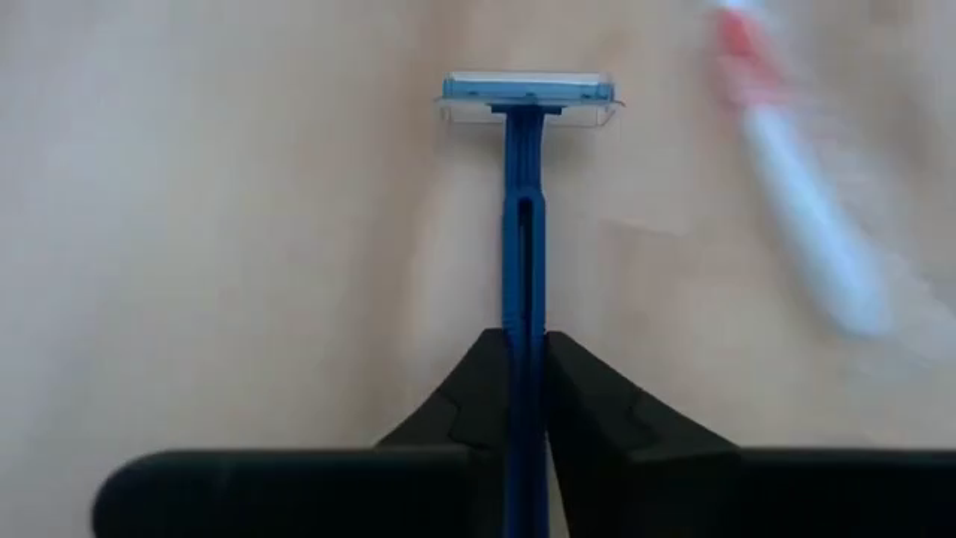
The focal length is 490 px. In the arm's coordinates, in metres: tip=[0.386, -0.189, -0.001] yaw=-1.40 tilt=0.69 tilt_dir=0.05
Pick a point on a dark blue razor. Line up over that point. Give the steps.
Dark blue razor: at (523, 196)
Going straight down, the gripper lands at: (525, 358)
Offset right in the image ≈ -0.003 m
Offset up in the image ≈ 0.032 m
Image right, in the arm's axes = (cos(yaw), sin(yaw)) = (cos(-1.40), sin(-1.40)) = (0.170, -0.985)
Image up, in the arm's axes = (-sin(yaw), cos(yaw)) = (0.985, 0.170)
Move = offset right * image right + offset up * image up = -0.003 * (0.170, -0.985) + 0.032 * (0.985, 0.170) = (0.031, 0.008) m
Target = tip + move = (0.386, -0.189) + (0.031, 0.008) = (0.417, -0.181) m
Length of the move = sqrt(0.031^2 + 0.008^2) = 0.032 m
Already lined up (within 0.02 m)? 0.032 >= 0.02, so no
